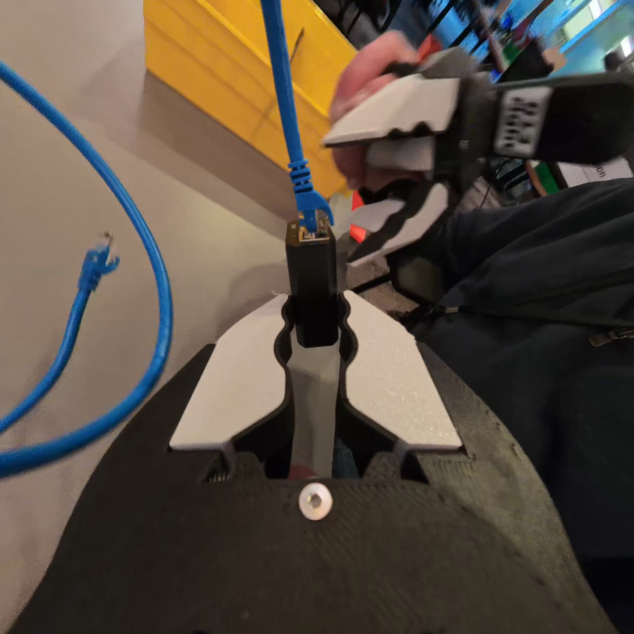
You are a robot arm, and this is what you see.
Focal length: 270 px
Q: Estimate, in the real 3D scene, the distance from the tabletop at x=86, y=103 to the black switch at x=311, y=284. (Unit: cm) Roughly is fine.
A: 32 cm.
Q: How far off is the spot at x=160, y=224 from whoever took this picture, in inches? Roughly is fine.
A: 10 in.
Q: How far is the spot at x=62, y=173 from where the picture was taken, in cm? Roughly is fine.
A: 23 cm.
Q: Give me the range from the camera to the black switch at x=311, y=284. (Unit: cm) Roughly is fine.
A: 12 cm.
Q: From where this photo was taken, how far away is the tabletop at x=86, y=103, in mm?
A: 257 mm.
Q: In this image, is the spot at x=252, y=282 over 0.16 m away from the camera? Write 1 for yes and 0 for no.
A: 1
